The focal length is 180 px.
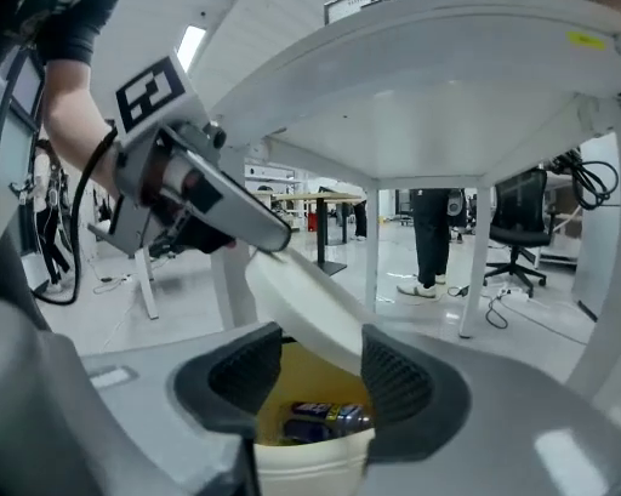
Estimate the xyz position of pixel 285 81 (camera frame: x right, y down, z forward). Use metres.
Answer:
(-0.026, -0.161, 0.138)

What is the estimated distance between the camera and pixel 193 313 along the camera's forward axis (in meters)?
1.074

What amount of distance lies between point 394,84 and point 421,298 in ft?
4.225

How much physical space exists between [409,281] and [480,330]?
71.6 centimetres

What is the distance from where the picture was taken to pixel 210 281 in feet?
5.311

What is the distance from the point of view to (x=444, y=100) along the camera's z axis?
0.164 m

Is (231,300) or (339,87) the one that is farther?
(231,300)

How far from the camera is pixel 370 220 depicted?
857mm

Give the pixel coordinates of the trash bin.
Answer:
(300, 465)

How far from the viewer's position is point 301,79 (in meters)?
0.129

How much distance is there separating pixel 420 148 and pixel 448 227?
1085 millimetres

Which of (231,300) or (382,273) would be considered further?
(382,273)

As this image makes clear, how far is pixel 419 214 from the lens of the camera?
3.758 ft

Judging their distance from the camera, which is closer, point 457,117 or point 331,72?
point 331,72

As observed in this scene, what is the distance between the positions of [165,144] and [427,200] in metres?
1.368

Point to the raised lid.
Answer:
(300, 283)

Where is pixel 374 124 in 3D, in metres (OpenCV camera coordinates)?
(0.108, -0.212, 0.264)

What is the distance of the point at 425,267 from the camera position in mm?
1124

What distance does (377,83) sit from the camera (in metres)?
0.108
